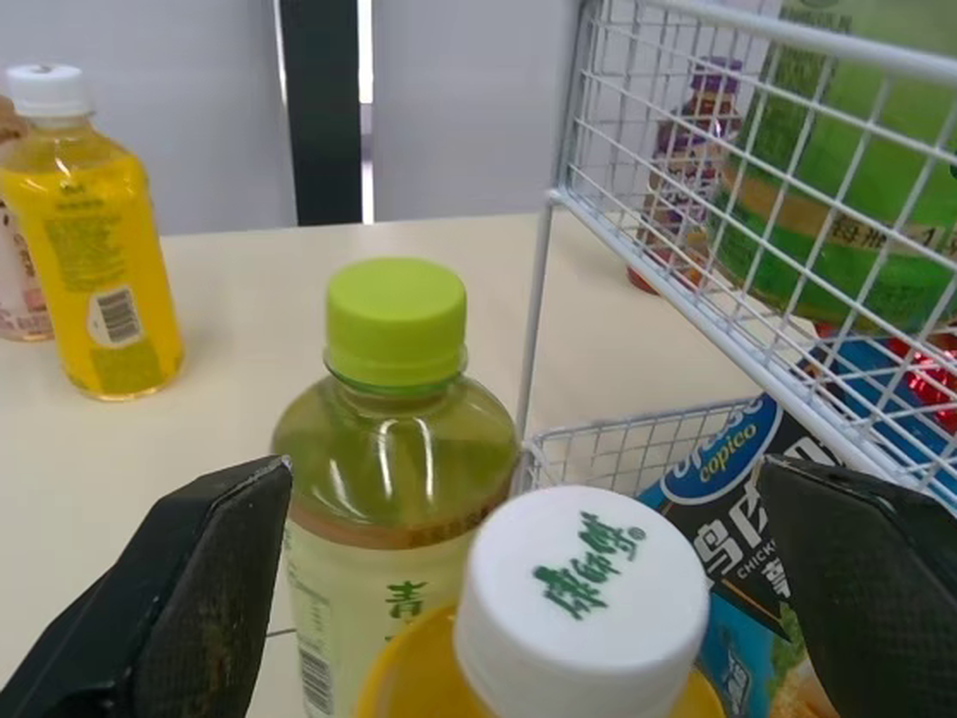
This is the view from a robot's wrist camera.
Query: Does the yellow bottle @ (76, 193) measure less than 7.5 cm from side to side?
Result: yes
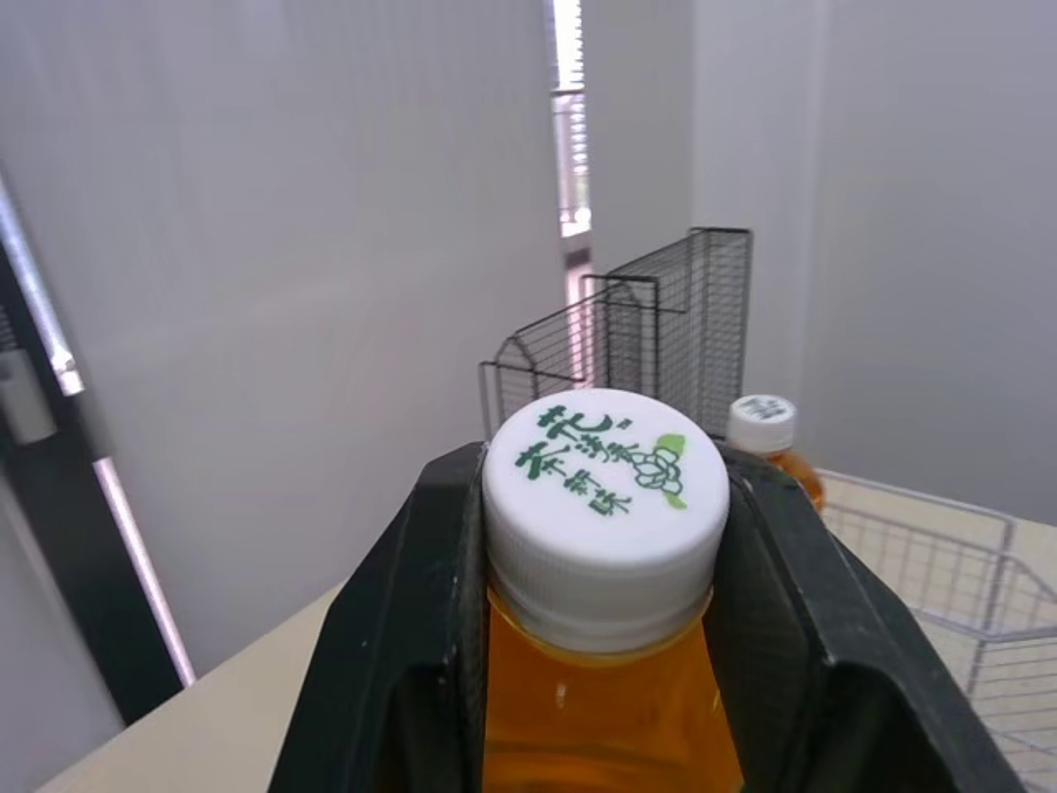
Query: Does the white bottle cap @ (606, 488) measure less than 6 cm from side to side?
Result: yes
